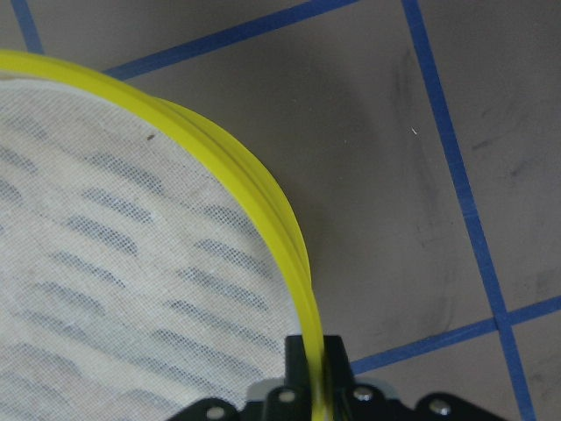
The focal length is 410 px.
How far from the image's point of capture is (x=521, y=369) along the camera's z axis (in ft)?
0.922

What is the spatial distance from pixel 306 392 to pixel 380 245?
0.170m

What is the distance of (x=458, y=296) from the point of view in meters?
0.277

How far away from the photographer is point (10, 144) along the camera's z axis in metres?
0.158

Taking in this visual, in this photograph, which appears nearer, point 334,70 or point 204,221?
point 204,221

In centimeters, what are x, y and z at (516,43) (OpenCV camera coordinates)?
(15.1, -10.7, 26.3)

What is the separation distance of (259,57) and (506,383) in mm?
280

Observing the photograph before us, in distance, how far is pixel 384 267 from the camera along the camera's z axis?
0.904ft

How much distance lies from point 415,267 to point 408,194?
50 millimetres

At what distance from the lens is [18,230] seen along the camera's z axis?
16.5 centimetres

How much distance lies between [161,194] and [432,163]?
0.184m

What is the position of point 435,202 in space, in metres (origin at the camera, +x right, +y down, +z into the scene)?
(0.100, -0.004, 0.272)

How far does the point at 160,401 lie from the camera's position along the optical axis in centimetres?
17.4

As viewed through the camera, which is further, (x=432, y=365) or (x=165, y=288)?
(x=432, y=365)

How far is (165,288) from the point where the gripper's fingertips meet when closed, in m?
0.067

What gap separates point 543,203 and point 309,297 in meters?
0.214

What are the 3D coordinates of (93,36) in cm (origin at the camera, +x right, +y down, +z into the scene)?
(-12.6, -11.2, 26.3)

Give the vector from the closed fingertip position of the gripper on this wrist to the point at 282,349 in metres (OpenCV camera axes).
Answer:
(-0.012, -0.001, 0.008)

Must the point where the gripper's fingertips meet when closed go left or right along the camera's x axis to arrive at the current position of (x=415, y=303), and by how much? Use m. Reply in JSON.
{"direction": "right", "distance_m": 0.078}

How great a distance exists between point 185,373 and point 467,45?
0.256 metres

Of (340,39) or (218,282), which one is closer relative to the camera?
(218,282)

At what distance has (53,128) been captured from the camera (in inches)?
6.17

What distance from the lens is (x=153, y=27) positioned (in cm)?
26.3

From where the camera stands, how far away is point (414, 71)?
0.869ft

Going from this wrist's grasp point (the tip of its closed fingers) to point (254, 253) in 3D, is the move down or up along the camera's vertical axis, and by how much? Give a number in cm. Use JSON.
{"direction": "up", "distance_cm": 4.1}
